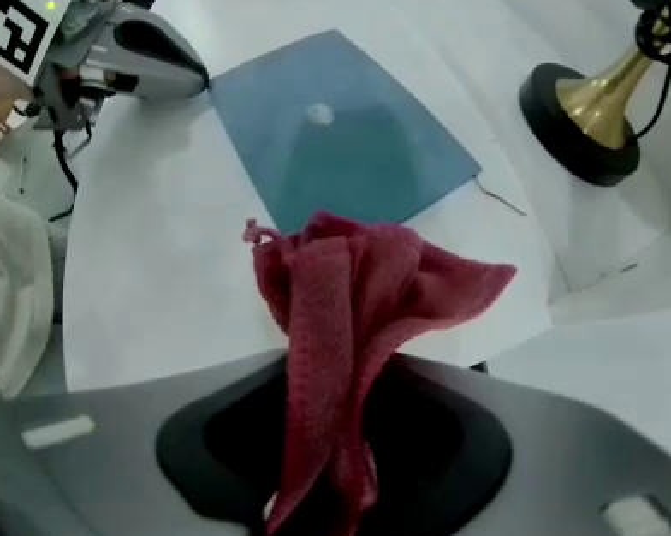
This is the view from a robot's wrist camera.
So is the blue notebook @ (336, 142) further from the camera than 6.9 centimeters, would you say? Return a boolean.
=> true
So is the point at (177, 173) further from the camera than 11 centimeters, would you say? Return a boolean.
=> true
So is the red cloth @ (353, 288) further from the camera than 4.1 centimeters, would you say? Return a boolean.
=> true
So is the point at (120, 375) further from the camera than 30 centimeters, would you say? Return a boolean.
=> false
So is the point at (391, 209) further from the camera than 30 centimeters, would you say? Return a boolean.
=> false
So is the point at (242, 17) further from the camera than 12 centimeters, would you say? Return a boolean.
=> true
